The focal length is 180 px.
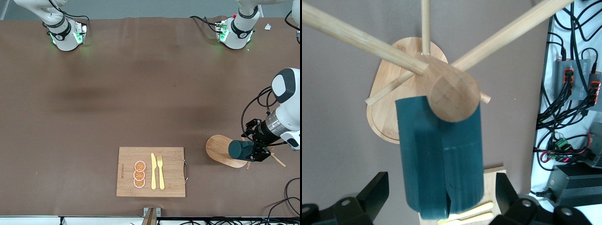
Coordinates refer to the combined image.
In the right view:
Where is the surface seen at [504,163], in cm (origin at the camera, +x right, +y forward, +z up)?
(13.6, 48.7, -13.0)

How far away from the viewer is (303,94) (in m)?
0.33

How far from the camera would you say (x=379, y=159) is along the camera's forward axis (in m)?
0.40

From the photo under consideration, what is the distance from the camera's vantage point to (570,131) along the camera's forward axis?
512 millimetres

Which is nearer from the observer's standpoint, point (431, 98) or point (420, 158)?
point (431, 98)

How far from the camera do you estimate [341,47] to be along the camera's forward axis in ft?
1.03

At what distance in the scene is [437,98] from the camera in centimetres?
8.2

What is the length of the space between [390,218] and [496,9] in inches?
21.52

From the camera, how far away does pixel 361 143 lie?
15.00 inches

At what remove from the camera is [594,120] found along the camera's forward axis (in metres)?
0.52

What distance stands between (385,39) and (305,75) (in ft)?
0.50

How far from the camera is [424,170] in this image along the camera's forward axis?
12.4 centimetres

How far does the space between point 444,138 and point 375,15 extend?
11.48 inches

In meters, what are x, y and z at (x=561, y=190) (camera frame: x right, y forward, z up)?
(0.312, 0.521, -0.222)

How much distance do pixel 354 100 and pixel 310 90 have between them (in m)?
0.07

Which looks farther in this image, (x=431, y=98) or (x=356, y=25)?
(x=356, y=25)

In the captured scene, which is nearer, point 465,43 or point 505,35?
point 505,35

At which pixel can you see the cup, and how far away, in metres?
[439,160], 0.123 metres
